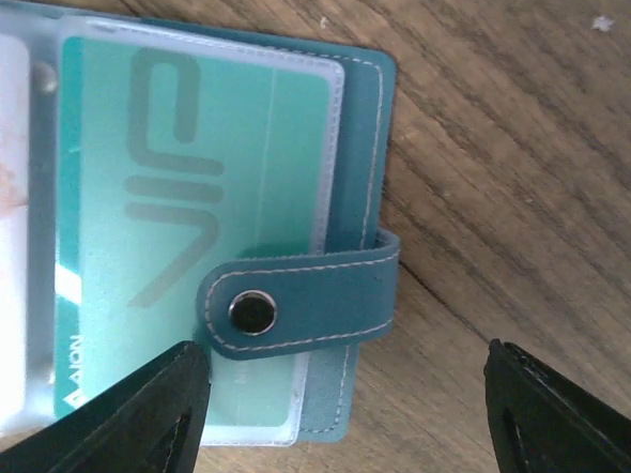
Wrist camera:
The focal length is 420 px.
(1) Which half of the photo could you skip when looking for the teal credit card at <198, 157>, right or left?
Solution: Right.
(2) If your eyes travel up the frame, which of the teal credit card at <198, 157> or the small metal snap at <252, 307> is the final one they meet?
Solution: The teal credit card.
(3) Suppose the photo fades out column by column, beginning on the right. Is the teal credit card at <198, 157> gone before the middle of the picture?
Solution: No.
